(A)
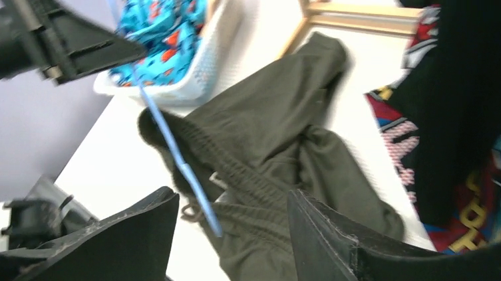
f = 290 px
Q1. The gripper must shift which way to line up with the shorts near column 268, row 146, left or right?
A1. Right, no doubt.

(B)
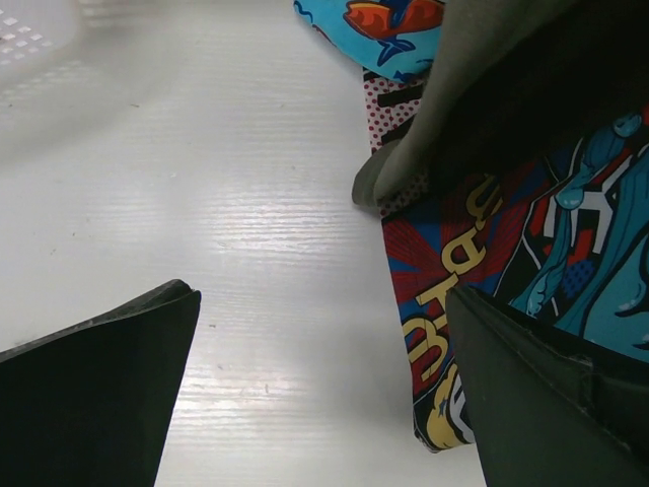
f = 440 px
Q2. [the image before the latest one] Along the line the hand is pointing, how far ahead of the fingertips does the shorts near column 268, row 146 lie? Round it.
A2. Roughly 20 centimeters.

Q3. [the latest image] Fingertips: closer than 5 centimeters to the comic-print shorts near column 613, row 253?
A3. no

